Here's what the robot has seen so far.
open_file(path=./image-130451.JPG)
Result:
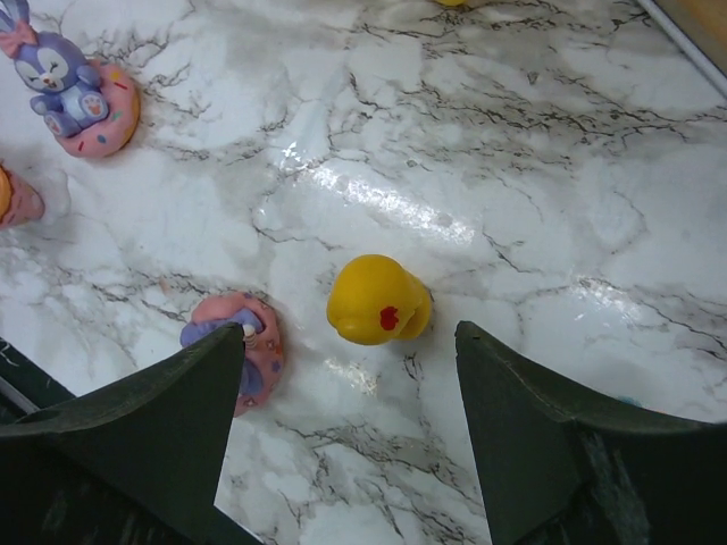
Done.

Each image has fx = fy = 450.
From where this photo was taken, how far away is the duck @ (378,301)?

0.172 metres.

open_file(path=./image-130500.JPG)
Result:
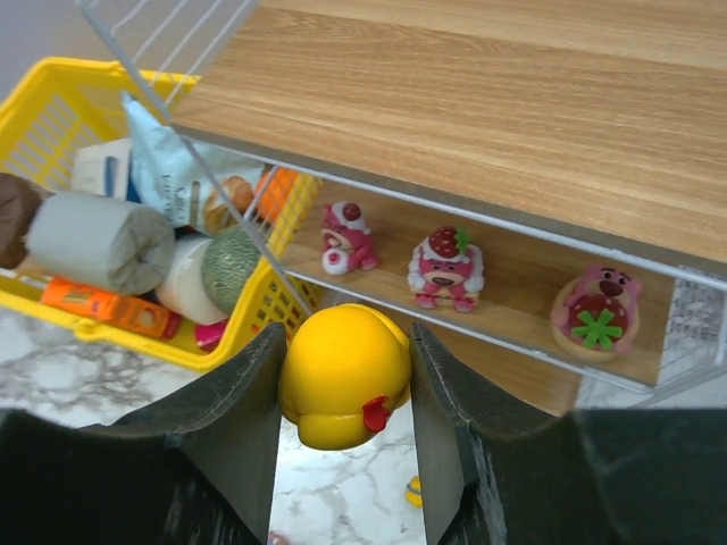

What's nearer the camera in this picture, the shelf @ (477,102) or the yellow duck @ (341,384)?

The yellow duck.

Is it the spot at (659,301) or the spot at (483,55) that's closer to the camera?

The spot at (483,55).

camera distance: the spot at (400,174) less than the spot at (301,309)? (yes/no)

Yes.

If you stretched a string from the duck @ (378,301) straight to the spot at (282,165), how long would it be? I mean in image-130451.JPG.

0.116 metres.

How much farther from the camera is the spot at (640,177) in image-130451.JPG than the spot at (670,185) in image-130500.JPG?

0.029 metres.

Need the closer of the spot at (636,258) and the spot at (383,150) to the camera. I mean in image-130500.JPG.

The spot at (636,258).

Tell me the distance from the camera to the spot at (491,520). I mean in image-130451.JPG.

0.111 metres.

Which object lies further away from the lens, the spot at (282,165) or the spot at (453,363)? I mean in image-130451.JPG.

The spot at (282,165).

